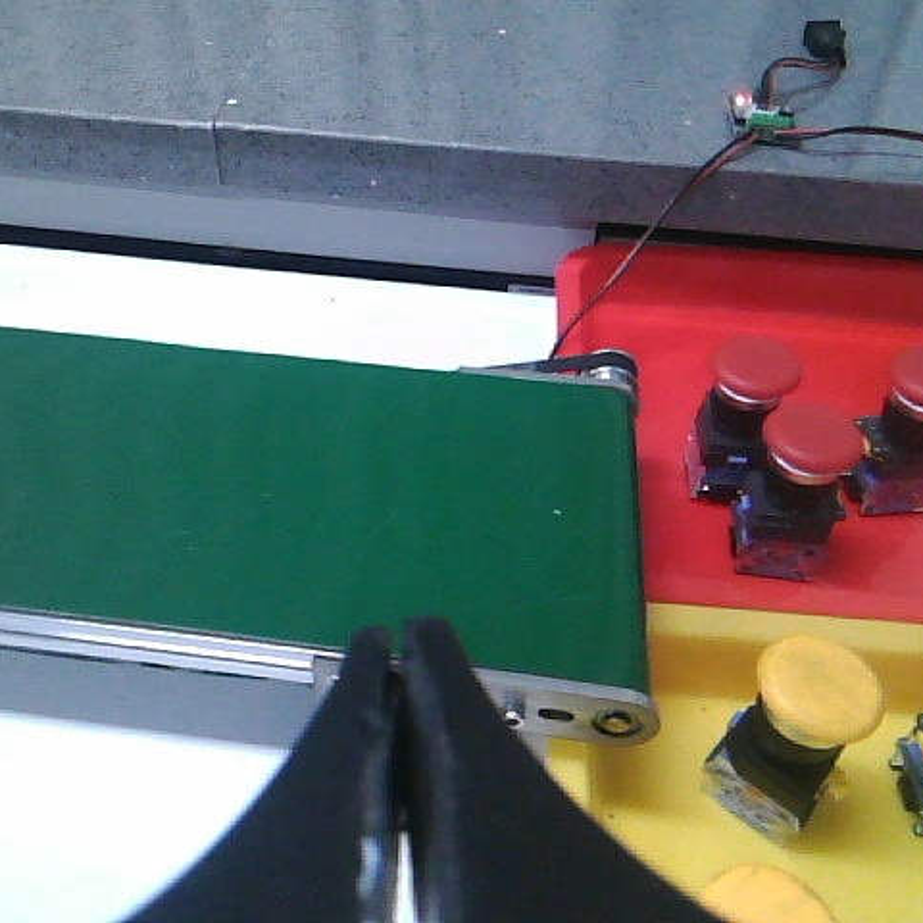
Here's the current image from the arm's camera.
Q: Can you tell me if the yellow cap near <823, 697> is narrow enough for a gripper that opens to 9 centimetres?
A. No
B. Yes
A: B.
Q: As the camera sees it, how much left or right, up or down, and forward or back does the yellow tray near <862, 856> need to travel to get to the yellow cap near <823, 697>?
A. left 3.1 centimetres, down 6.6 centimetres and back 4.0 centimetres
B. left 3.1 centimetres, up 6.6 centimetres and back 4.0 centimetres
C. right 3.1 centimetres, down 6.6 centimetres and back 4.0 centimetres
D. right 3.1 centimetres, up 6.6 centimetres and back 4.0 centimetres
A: B.
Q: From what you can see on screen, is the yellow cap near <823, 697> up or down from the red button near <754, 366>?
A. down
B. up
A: A.
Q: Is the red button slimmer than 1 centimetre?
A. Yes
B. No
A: B.
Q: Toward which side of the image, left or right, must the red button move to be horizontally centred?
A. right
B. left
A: B.
